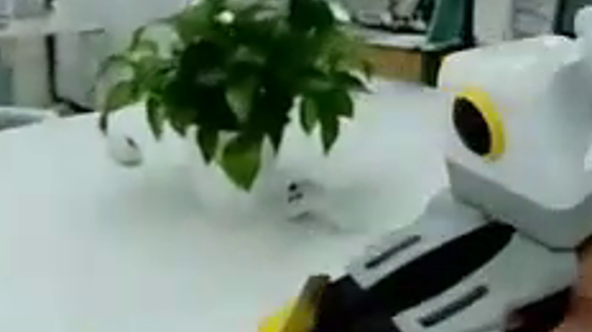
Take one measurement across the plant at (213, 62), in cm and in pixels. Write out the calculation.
True size ~ 33.9 cm
Edge pixels: (140, 30), (341, 119)
Apparent size = sqrt((341 - 140)**2 + (119 - 30)**2) = 220 px
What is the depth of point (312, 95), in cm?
70.6
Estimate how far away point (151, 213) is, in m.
0.772
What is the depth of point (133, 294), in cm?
57.1
